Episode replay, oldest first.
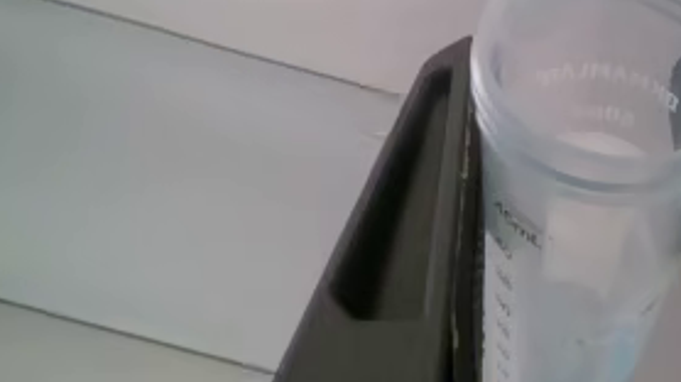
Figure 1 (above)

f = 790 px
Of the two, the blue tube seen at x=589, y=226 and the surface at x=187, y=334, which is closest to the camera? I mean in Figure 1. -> The blue tube seen at x=589, y=226.
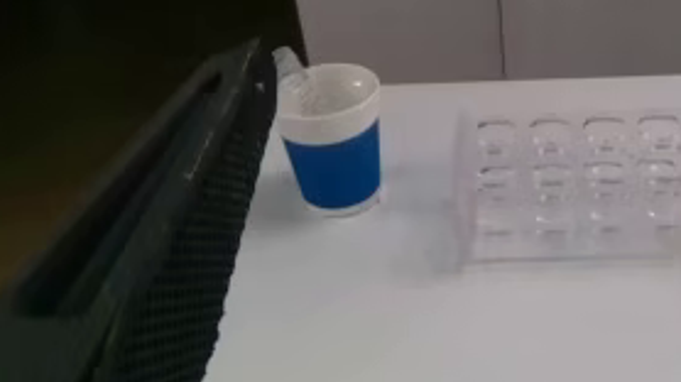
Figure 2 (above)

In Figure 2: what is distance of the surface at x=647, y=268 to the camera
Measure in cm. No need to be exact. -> 49 cm.
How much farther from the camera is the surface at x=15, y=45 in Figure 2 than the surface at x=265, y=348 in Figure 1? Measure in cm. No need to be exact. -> 180 cm.
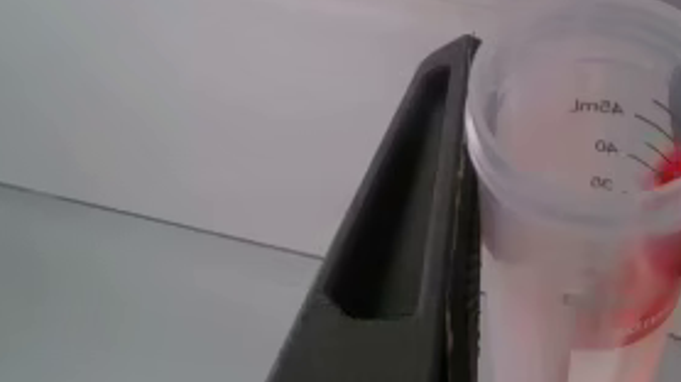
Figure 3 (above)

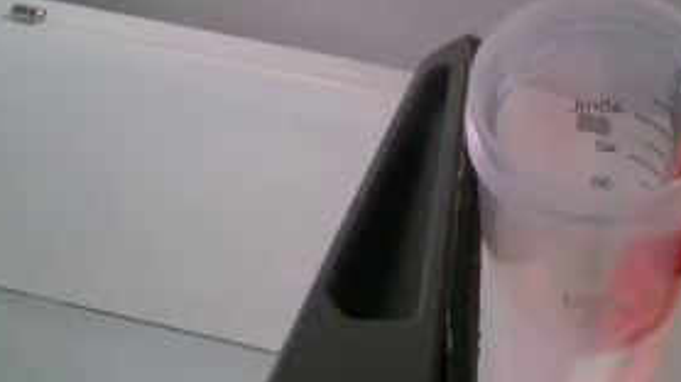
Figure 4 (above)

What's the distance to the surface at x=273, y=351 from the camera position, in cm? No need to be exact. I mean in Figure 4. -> 116 cm.
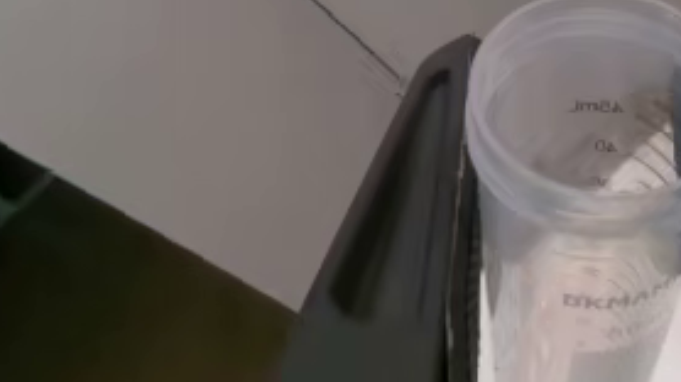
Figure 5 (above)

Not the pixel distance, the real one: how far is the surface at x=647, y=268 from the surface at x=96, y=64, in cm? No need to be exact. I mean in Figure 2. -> 251 cm.
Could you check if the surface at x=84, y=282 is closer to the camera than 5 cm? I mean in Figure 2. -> Nope.
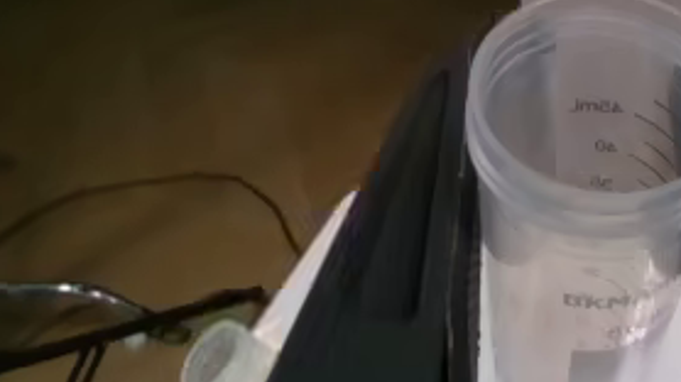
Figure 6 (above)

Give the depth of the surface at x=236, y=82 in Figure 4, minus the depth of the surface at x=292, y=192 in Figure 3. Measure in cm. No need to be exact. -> -15 cm.
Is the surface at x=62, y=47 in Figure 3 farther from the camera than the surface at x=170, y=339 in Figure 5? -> Nope.
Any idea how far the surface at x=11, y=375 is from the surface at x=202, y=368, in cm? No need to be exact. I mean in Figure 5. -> 101 cm.
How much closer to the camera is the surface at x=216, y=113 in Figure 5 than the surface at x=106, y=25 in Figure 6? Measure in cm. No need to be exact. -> 115 cm.
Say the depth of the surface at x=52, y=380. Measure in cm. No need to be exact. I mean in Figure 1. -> 116 cm.
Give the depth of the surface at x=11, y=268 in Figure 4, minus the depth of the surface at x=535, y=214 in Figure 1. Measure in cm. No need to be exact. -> 114 cm.
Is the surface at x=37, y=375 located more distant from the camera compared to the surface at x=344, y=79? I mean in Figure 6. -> Nope.
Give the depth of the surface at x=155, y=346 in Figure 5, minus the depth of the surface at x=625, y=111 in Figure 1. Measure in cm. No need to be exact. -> 222 cm.
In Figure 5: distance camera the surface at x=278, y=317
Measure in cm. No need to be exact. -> 200 cm.
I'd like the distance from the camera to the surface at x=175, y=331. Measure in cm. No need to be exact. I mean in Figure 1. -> 121 cm.
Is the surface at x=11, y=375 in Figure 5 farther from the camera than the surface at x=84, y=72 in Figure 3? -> Yep.
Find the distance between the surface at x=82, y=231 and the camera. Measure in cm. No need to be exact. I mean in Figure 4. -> 116 cm.
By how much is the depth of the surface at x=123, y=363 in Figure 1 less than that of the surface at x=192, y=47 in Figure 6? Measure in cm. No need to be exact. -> 93 cm.
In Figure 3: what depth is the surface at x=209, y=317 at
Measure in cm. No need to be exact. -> 117 cm.
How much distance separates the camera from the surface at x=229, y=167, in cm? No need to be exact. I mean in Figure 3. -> 111 cm.
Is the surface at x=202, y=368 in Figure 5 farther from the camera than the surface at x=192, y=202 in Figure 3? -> Yep.
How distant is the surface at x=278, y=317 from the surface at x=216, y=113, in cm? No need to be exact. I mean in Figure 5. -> 93 cm.
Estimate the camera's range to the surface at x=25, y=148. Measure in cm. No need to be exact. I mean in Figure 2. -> 240 cm.
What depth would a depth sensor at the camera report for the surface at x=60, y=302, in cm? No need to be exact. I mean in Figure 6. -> 162 cm.
